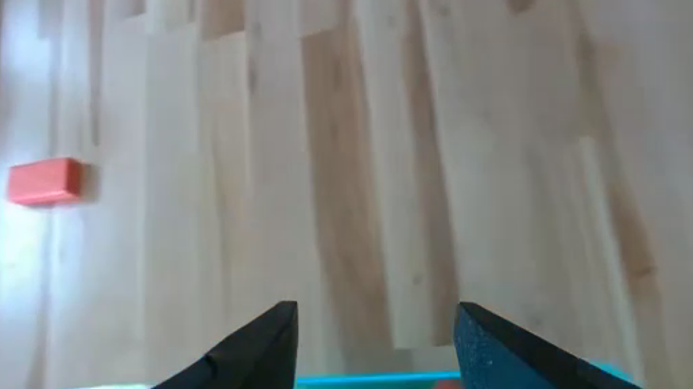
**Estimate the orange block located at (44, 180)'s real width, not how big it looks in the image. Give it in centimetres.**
3.5

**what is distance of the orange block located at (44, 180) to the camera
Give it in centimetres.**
34.7

